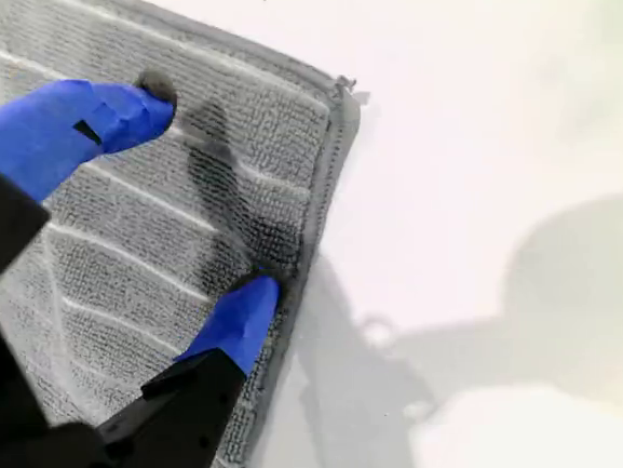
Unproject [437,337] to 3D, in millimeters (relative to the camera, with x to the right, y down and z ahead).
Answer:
(34, 28, 133)

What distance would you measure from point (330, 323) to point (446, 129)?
6.5 centimetres

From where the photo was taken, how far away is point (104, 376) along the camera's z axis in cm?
19.4

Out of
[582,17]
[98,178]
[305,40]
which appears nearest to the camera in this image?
[582,17]

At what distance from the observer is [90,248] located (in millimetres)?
185

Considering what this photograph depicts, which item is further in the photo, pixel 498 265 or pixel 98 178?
pixel 98 178

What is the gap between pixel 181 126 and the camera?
160 millimetres

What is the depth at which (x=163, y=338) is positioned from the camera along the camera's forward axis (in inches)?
7.00

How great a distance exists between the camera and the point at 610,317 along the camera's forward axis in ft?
0.375

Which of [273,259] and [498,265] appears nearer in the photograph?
[498,265]

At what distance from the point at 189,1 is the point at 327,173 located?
0.072 meters

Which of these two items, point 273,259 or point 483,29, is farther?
point 273,259

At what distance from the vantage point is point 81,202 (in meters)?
0.184

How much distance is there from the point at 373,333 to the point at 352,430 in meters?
0.032

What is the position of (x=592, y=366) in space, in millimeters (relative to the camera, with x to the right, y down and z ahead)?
(67, 32, 118)

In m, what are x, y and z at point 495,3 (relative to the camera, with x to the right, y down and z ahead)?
(0.043, -0.054, 0.116)

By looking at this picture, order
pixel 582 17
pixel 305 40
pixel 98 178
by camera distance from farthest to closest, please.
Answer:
pixel 98 178 > pixel 305 40 > pixel 582 17

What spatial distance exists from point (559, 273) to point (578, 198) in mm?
18

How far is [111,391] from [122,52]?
0.128m

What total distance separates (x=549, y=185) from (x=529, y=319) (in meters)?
0.033

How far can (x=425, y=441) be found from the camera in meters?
0.139

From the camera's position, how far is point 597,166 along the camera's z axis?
11.1cm

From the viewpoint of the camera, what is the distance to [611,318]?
0.114 meters
